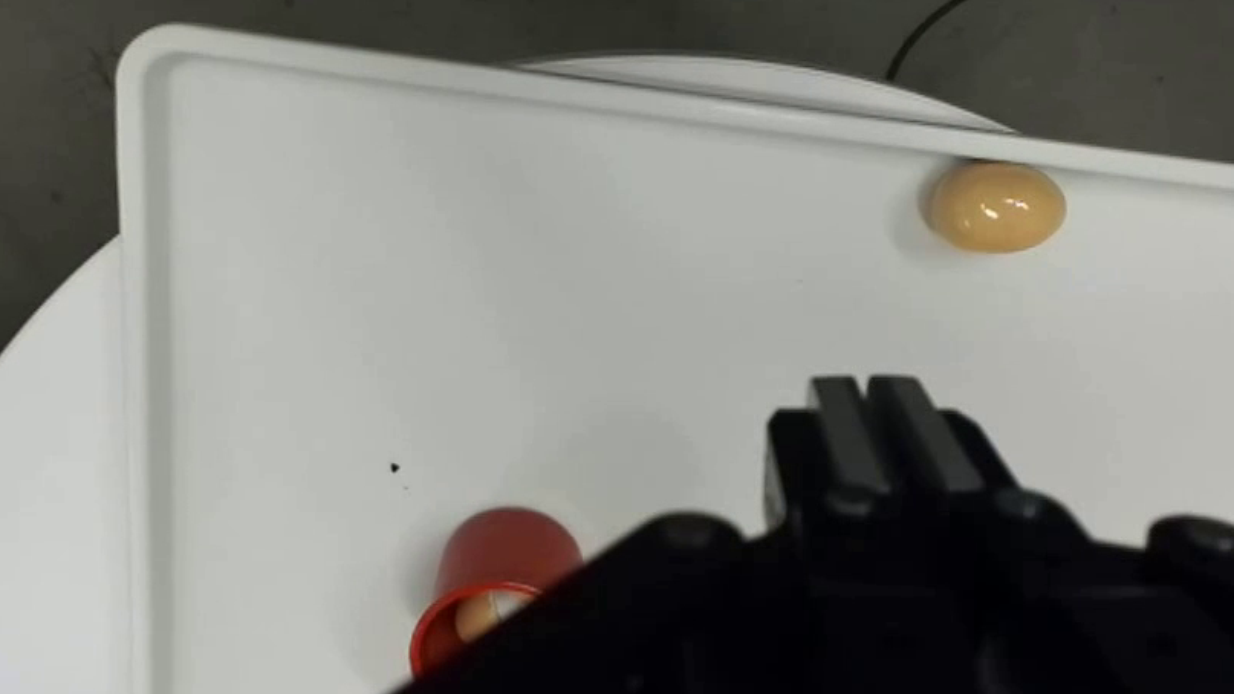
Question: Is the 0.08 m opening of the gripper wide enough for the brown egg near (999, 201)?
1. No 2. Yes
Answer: 2.

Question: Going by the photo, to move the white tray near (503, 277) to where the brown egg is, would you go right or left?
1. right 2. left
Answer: 1.

